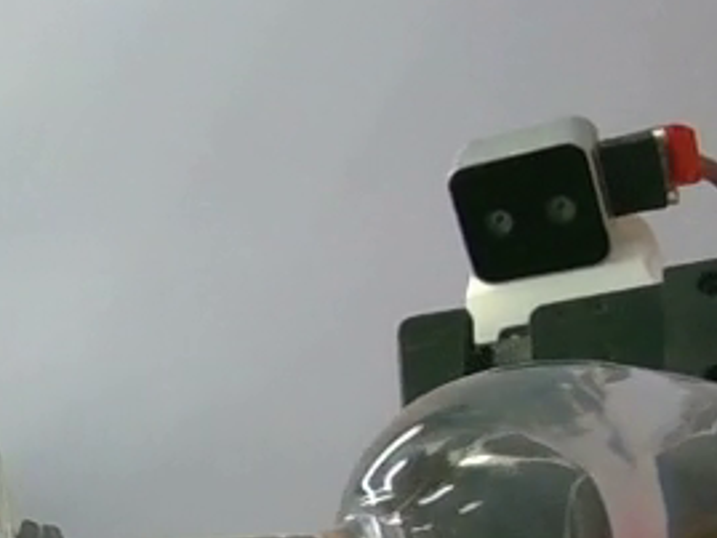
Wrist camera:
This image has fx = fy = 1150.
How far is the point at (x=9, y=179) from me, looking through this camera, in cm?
84 cm, roughly.
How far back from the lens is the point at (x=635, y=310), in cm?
It's roughly 35 cm from the lens.
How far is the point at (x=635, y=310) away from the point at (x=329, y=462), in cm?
Roughly 51 cm.
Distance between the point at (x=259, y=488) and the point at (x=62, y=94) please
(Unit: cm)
32 cm or so.
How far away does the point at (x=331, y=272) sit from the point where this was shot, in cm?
I'd say 79 cm.
